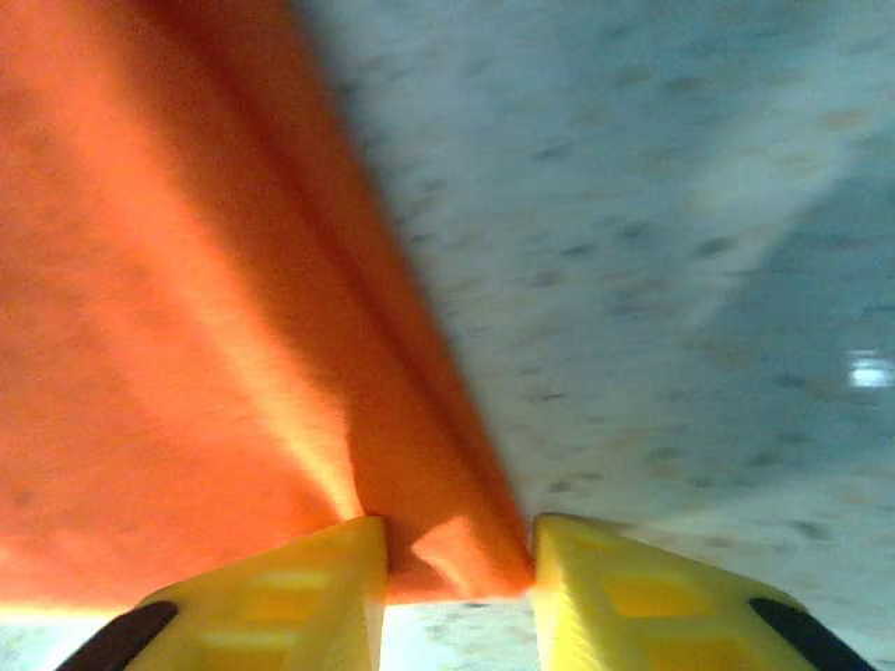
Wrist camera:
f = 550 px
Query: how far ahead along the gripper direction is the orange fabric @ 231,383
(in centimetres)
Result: approx. 1.4 centimetres
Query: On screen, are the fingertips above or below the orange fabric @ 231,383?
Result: below
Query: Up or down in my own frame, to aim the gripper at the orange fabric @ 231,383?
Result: up
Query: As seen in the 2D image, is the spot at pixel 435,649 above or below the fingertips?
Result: below
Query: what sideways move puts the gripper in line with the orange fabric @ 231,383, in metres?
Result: left 0.039 metres
